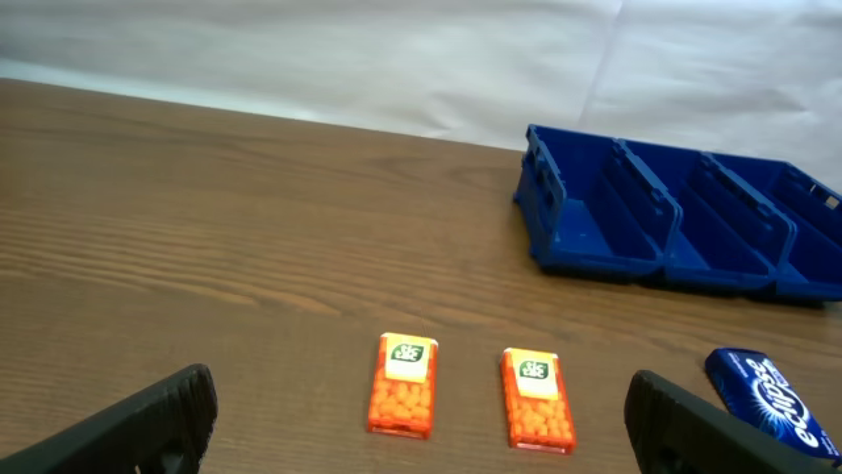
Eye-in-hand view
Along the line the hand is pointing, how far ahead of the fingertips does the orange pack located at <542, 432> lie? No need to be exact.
About 10cm.

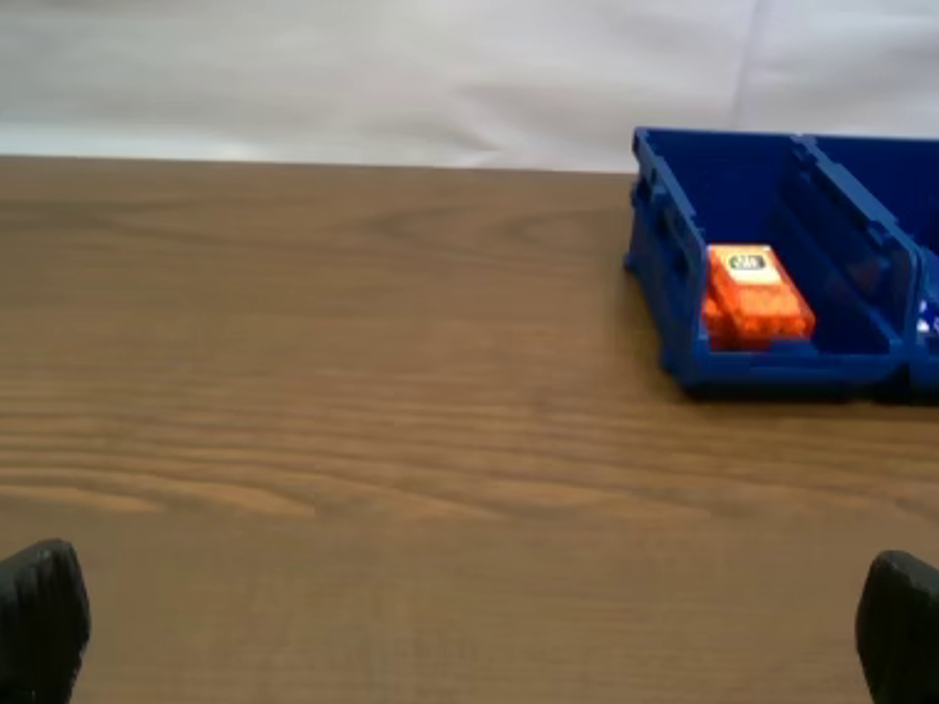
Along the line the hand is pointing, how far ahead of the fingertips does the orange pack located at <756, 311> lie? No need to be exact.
About 27cm.

